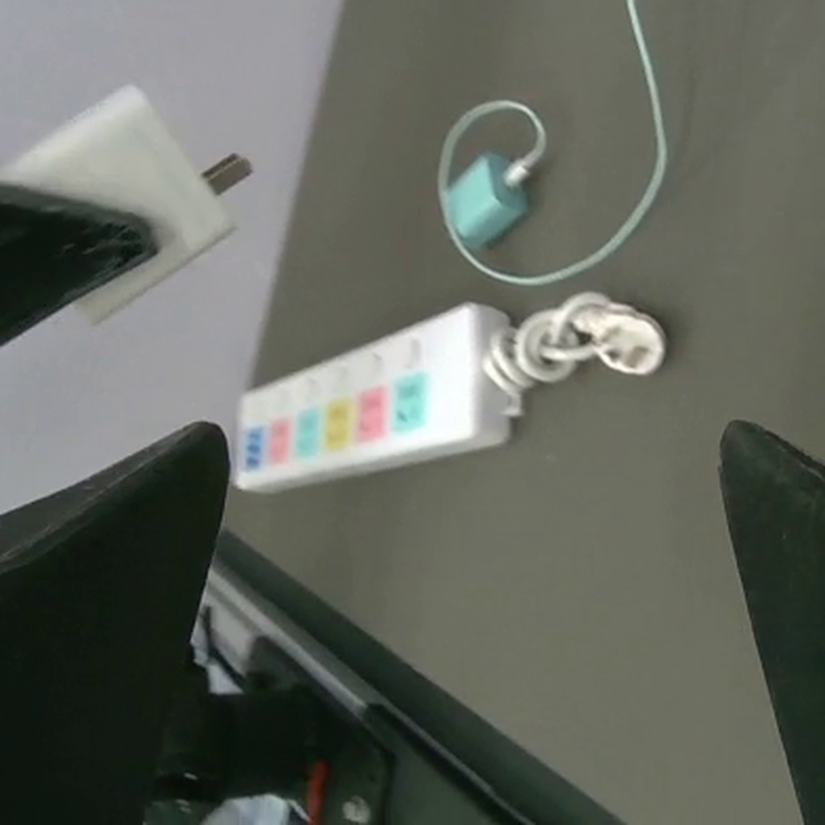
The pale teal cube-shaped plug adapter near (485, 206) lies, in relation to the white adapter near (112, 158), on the right side of it in the image.
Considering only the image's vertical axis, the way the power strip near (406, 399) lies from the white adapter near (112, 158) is down.
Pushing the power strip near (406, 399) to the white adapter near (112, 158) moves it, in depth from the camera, closer
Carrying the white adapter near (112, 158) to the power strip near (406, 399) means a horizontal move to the right in the frame.
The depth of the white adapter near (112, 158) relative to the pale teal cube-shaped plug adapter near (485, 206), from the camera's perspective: closer.
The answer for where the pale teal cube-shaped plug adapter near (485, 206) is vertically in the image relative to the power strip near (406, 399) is up.
